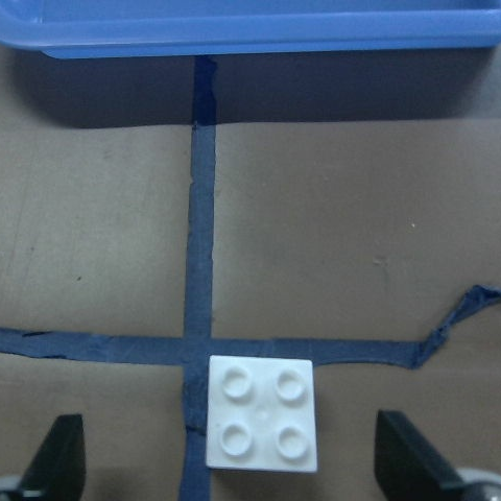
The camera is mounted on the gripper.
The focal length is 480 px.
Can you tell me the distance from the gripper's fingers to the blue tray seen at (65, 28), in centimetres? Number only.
15.9
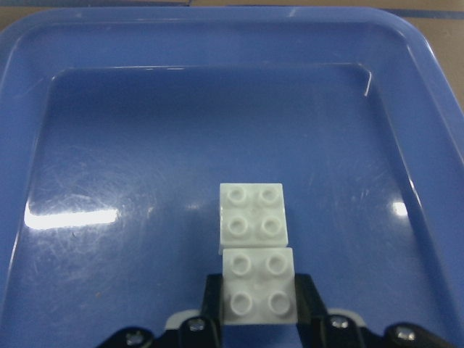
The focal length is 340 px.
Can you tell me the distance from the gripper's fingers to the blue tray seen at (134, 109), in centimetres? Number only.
13.6
